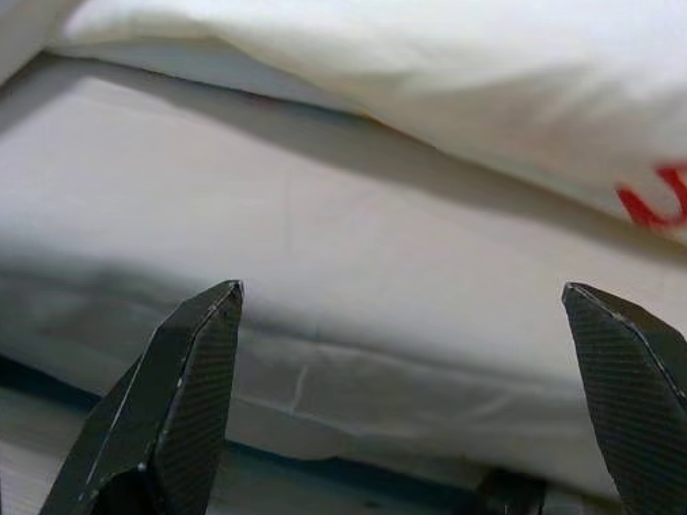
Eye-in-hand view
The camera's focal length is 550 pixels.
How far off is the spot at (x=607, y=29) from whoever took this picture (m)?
0.137 m.
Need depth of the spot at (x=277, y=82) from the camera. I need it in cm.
18.5 cm.
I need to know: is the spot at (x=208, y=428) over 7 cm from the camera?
Yes.
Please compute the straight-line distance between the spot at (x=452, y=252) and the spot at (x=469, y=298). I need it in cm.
1.6 cm.
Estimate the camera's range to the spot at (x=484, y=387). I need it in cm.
18.0 cm.
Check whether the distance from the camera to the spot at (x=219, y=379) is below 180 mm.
Yes.
